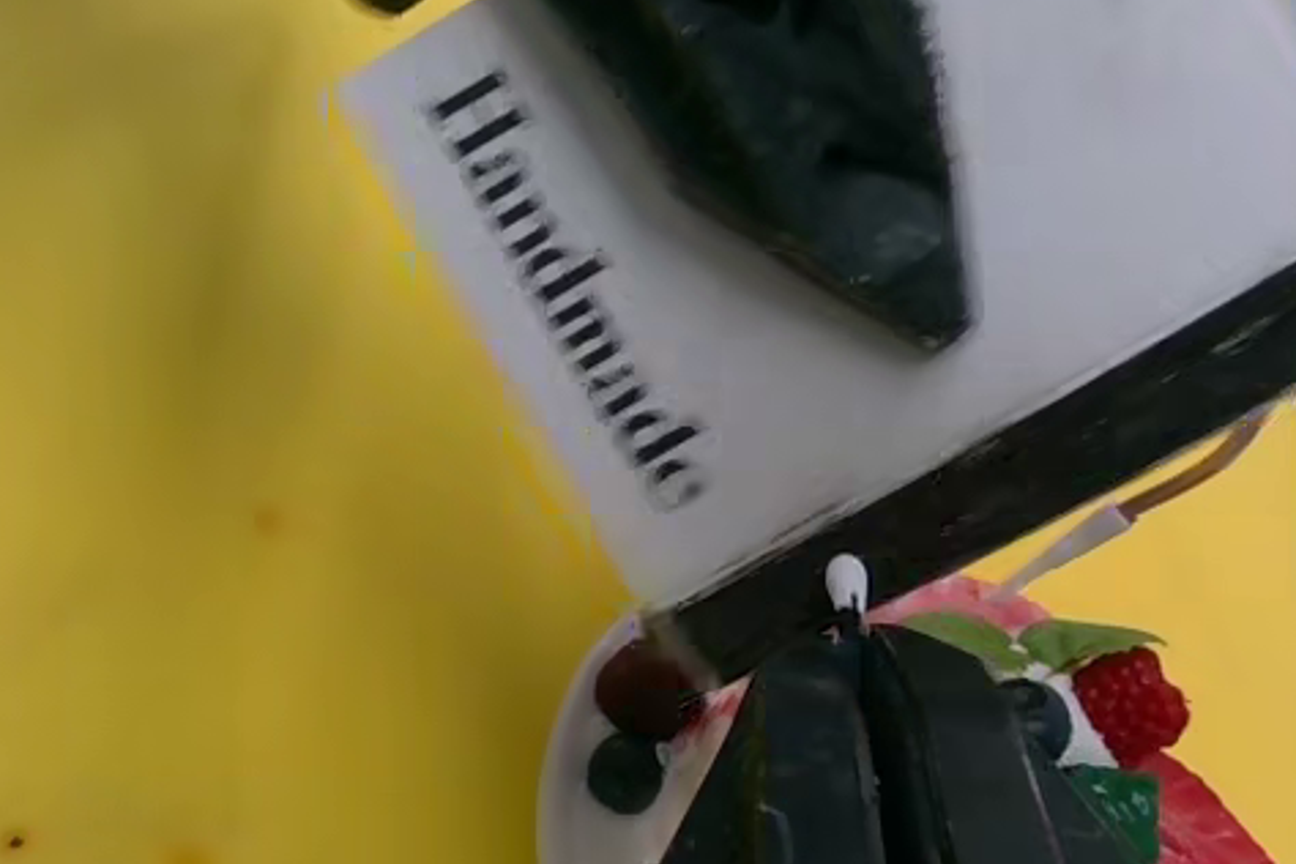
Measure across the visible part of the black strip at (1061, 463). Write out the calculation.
Real size ≈ 1.0 cm
Edges: (1034, 413), (1083, 501)
Size in the image = √((1083 − 1034)² + (501 − 413)²) = 101 px
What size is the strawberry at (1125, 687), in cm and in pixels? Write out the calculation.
Real size ≈ 1.6 cm
Edges: (1109, 654), (1155, 747)
Size in the image = √((1155 − 1109)² + (747 − 654)²) = 104 px
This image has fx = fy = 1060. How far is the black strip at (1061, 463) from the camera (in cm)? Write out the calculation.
Depth = focal length × real size / size in the image = 1060 × 1.0 / 101 = 10.5 cm
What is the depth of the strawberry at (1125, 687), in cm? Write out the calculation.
Depth = focal length × real size / size in the image = 1060 × 1.6 / 104 = 16.3 cm
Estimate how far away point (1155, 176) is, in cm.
9.9
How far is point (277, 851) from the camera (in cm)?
16.7
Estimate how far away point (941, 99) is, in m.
0.101
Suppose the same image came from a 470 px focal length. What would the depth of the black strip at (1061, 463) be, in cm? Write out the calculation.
Depth = focal length × real size / size in the image = 470 × 1.0 / 101 = 4.7 cm
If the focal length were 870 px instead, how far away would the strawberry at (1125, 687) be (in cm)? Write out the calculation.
Depth = focal length × real size / size in the image = 870 × 1.6 / 104 = 13.4 cm
